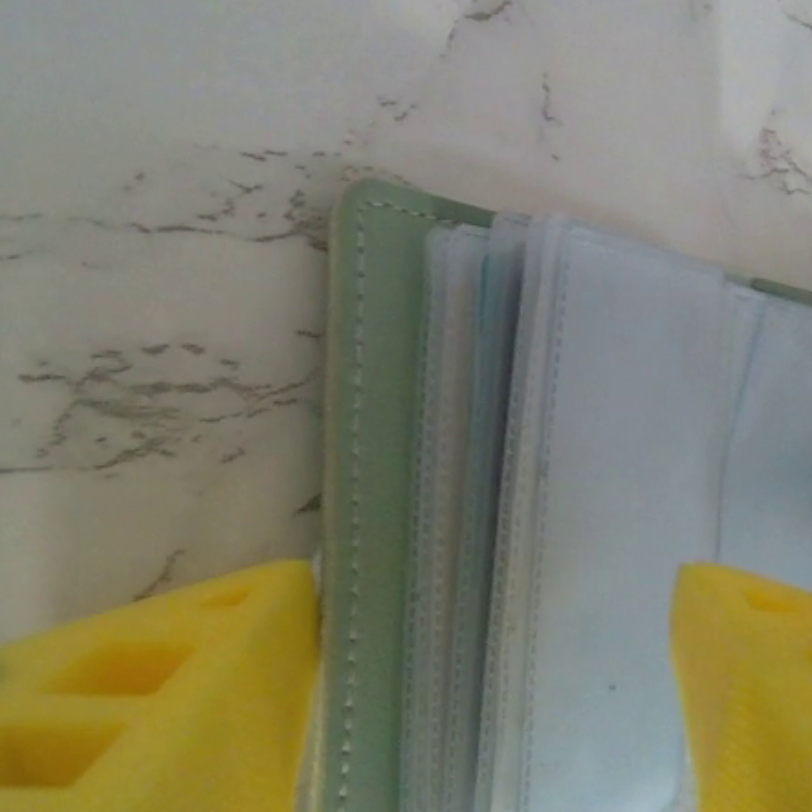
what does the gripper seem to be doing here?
it seems to be reaching for the open wallet-like holder, maybe to grab it or turn its sleeves.

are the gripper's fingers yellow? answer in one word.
yes

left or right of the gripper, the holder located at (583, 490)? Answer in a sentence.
The holder located at (583, 490) is positioned to the gripper's right.

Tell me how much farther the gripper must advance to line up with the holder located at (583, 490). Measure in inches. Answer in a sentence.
Along the gripper's pointing direction, the holder located at (583, 490) lies ahead of the fingertips by 0.7 inches.

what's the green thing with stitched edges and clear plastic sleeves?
it looks like a card holder or wallet lying open.

